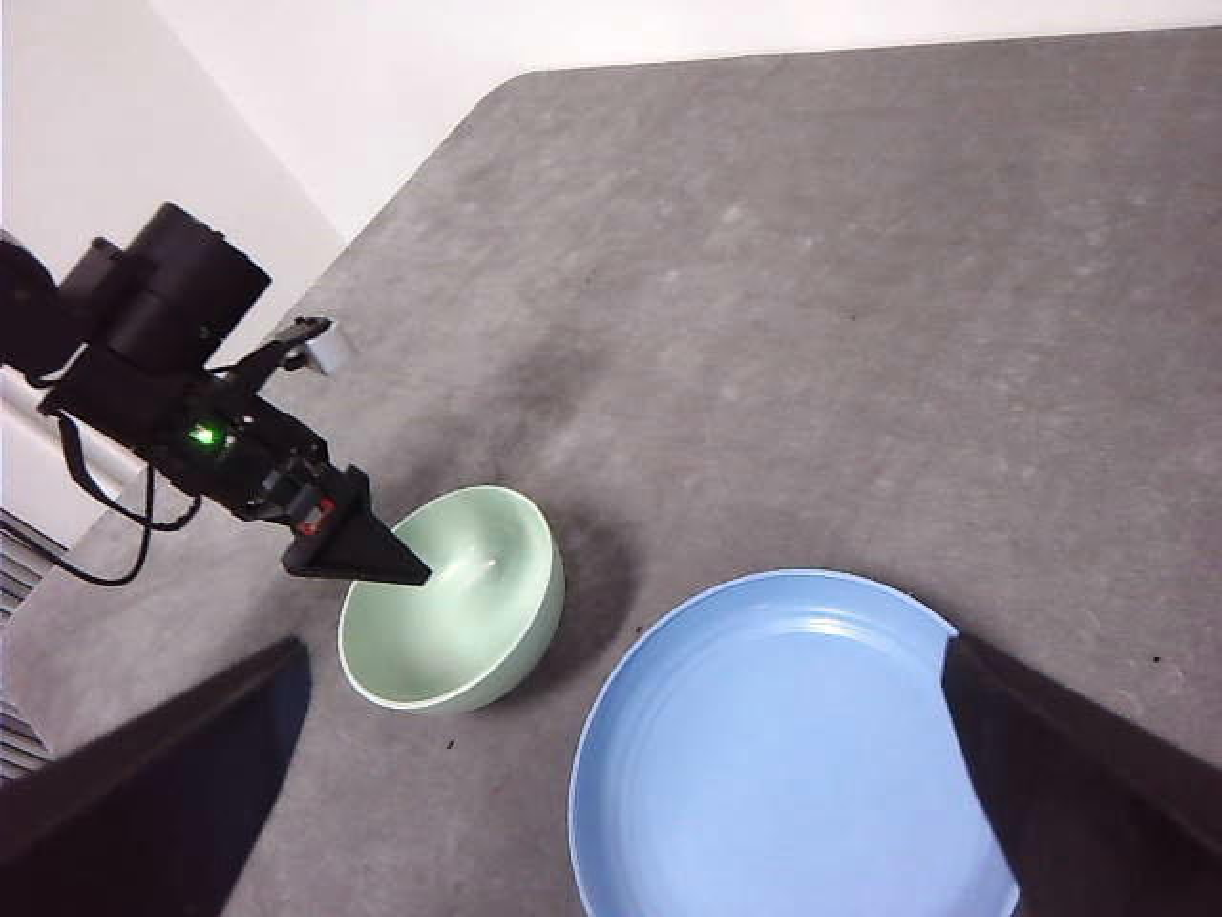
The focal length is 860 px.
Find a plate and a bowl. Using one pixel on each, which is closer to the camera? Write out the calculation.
Plate: at (770, 768), depth ≈ 39.2 cm
Bowl: at (443, 644), depth ≈ 50.4 cm
Depths: 39.2 < 50.4
Closer: plate
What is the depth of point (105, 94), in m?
1.16
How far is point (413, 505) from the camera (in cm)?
60.5
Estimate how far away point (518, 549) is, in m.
0.52
